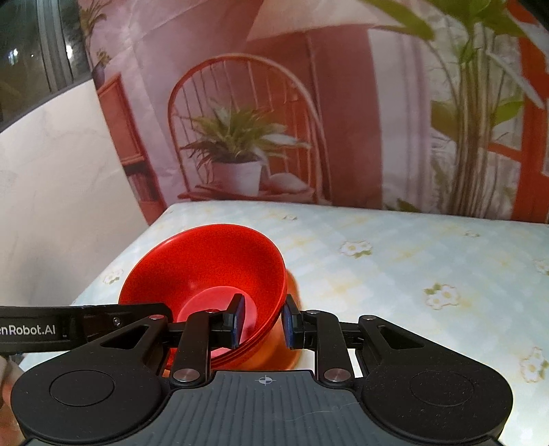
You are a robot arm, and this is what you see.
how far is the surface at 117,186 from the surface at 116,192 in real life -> 0.027 meters
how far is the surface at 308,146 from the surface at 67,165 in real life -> 0.918 meters
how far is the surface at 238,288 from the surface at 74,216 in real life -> 1.015 meters
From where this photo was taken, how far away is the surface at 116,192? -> 0.959 meters
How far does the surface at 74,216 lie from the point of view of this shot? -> 0.851 meters
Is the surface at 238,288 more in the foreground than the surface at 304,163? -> yes
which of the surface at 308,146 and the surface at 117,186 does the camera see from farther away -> the surface at 117,186
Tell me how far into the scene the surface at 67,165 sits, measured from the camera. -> 0.766 meters
